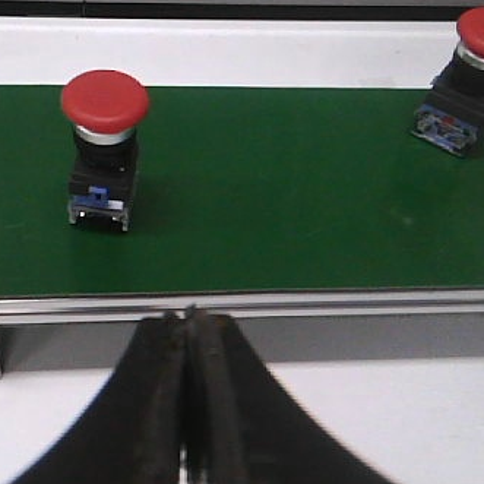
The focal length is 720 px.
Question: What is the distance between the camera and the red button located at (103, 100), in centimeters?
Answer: Estimated at 30.6 cm.

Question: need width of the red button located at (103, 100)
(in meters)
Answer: Probably around 0.037 m.

